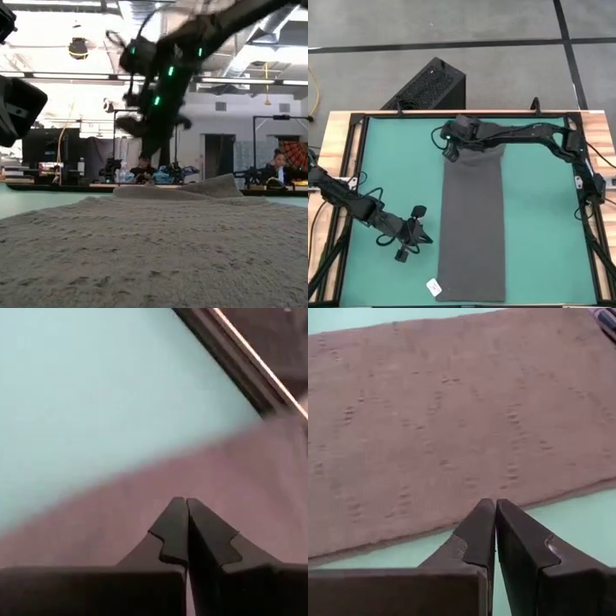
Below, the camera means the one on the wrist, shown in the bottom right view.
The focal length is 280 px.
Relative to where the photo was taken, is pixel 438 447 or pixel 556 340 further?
pixel 556 340

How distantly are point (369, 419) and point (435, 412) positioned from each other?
0.051m

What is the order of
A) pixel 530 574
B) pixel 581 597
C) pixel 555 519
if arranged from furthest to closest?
pixel 555 519 > pixel 530 574 > pixel 581 597

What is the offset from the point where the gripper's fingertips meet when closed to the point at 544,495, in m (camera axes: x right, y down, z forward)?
(0.041, 0.002, 0.070)

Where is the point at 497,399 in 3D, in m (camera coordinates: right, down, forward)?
(0.030, -0.052, 0.231)

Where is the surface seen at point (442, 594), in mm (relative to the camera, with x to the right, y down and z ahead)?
(-2, 17, 36)

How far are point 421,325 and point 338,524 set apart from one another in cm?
22.3

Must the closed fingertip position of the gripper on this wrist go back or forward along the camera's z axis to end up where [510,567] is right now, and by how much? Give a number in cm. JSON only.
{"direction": "back", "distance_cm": 2.7}

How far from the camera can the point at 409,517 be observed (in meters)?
0.169

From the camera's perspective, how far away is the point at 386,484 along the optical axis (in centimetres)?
18.2

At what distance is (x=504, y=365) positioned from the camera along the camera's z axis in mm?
258

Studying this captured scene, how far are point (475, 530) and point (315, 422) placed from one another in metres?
0.187

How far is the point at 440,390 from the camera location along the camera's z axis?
0.236m

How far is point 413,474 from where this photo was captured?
0.610 feet

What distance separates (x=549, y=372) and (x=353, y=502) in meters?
0.200

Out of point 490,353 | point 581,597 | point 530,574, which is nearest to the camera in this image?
point 581,597

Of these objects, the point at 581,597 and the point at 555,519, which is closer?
the point at 581,597

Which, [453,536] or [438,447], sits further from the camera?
[438,447]

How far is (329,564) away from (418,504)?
0.059m

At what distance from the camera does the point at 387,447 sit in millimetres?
199

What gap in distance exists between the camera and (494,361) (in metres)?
0.260

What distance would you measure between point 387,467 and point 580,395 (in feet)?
0.563

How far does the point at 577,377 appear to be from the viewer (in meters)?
0.250

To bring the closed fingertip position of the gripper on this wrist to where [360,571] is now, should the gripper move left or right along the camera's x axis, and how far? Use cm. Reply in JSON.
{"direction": "left", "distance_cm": 2.6}

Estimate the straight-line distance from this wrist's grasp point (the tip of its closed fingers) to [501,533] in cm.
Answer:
2.0

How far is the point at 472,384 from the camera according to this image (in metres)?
0.241

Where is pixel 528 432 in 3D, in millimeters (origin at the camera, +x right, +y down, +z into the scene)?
(51, -22, 210)
